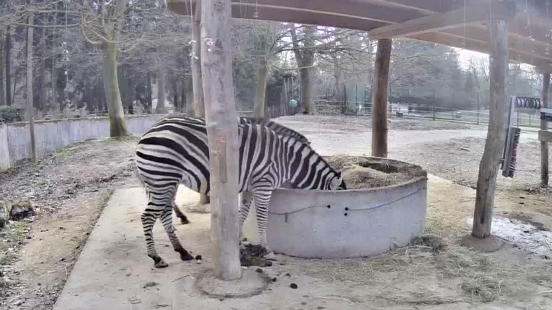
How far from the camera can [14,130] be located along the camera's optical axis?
14.0m

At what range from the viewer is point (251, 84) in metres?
24.8

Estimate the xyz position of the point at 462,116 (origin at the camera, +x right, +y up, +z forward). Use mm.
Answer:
(7943, 1631, 20776)

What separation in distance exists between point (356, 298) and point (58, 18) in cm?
1697

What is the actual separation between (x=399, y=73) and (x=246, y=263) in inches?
705

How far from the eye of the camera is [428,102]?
25.3 metres

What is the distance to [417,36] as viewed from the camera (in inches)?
303

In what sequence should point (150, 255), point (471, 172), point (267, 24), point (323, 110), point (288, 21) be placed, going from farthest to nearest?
point (323, 110), point (267, 24), point (471, 172), point (288, 21), point (150, 255)

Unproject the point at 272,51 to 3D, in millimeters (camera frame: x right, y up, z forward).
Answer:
(-112, 3640, 17472)

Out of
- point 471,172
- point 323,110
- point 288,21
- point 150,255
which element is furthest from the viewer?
point 323,110

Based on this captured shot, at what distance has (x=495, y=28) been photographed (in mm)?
5463

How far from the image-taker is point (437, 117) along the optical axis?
22.5 m

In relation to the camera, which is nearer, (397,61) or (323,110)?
(397,61)

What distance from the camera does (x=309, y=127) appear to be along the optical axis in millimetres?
18417

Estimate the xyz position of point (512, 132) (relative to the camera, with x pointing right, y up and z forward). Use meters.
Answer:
(2.91, 0.28, 5.98)

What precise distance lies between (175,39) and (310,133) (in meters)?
5.39

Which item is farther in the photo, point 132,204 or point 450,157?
point 450,157

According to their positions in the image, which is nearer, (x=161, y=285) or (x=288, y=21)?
(x=161, y=285)

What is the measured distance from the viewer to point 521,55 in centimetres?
894

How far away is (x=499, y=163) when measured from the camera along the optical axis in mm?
5738

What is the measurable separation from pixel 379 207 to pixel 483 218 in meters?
1.40

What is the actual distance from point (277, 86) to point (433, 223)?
62.0 ft

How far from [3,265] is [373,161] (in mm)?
4915
